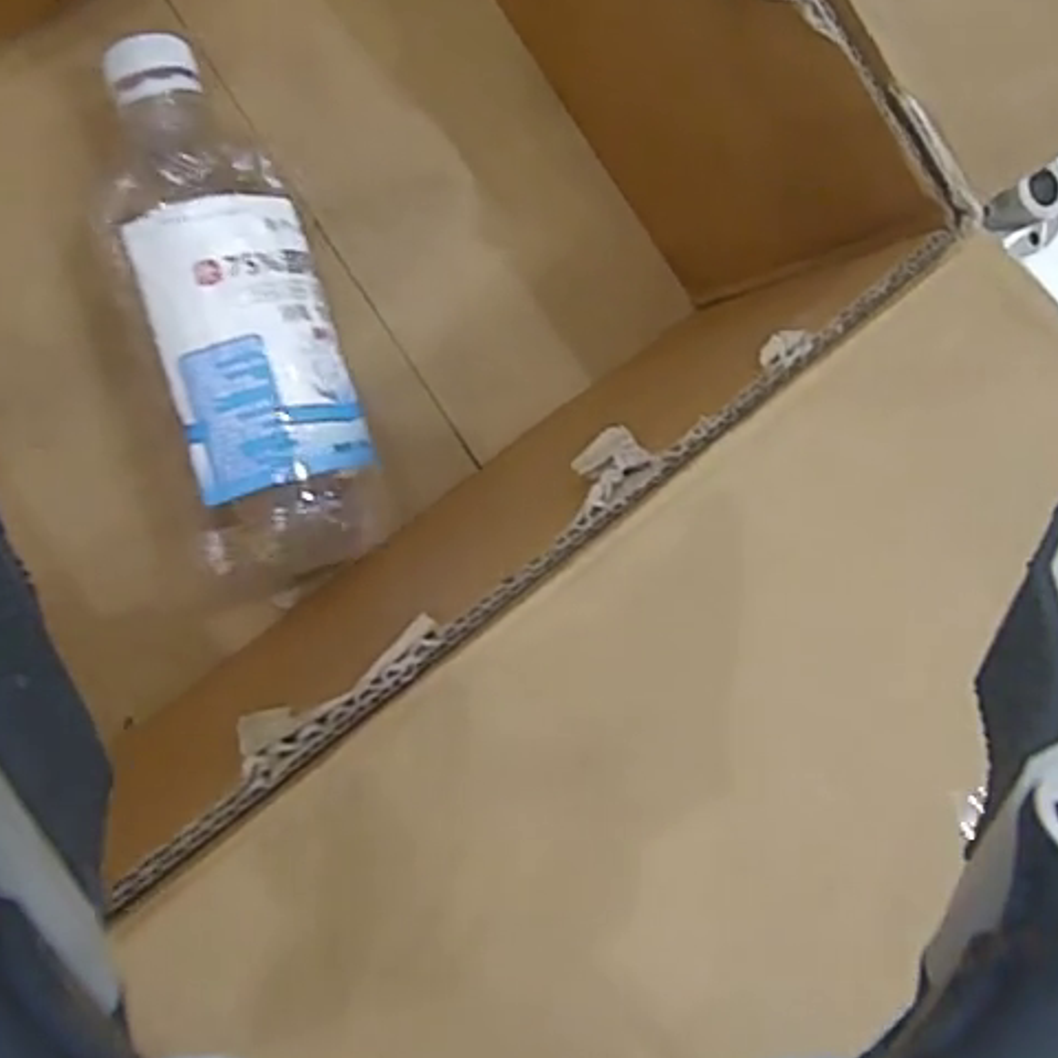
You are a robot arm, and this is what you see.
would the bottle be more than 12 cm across No
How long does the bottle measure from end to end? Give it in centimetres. 18.7 cm
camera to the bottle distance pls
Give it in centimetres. 32.2 cm
